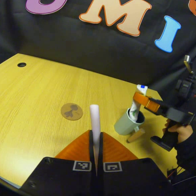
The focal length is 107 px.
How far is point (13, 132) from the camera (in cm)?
21.8
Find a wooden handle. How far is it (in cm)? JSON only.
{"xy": [135, 135], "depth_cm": 28.1}
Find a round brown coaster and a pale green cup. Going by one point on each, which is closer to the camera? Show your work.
Round brown coaster: at (71, 112), depth ≈ 36.7 cm
Pale green cup: at (125, 126), depth ≈ 31.9 cm
Depths: 31.9 < 36.7
Closer: pale green cup
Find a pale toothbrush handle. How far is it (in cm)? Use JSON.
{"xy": [95, 120], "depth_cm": 13.2}
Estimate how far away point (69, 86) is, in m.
0.49
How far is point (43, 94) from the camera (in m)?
0.39
